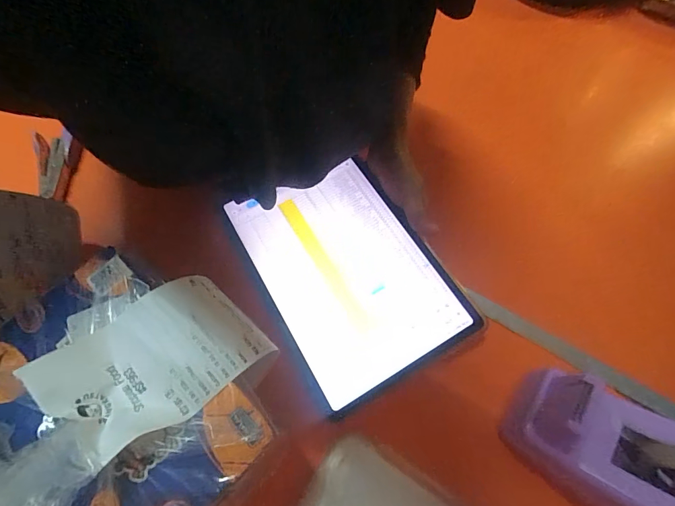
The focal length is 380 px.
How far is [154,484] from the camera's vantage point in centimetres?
20.8

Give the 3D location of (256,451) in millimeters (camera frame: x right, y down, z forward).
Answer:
(-47, 114, 217)

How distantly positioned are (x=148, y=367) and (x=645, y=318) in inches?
29.19

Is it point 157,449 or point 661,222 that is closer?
point 157,449

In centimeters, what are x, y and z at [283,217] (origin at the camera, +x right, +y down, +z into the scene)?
(-5.6, -3.7, 39.5)

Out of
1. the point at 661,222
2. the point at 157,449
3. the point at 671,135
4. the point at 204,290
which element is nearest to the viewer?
the point at 157,449

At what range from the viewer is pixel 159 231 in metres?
0.404

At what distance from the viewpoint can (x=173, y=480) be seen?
0.209m

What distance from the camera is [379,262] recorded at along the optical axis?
0.373 metres

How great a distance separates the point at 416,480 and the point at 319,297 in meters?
0.171

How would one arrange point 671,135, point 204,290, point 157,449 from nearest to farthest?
point 157,449 → point 204,290 → point 671,135

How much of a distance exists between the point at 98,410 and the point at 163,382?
0.035 metres

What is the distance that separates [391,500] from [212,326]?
0.601ft

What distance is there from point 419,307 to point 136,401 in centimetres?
23.6

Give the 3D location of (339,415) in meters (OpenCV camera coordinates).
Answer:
(0.002, 0.134, 0.314)

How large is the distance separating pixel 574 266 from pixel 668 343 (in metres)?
0.272

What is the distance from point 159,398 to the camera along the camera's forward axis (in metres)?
0.224

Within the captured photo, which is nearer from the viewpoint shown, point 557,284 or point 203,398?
point 203,398

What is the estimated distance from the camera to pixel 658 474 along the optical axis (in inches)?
9.68

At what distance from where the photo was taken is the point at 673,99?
0.810 m

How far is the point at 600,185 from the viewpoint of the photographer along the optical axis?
0.830m

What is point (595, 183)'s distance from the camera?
841 millimetres

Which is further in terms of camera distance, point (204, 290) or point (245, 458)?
point (204, 290)
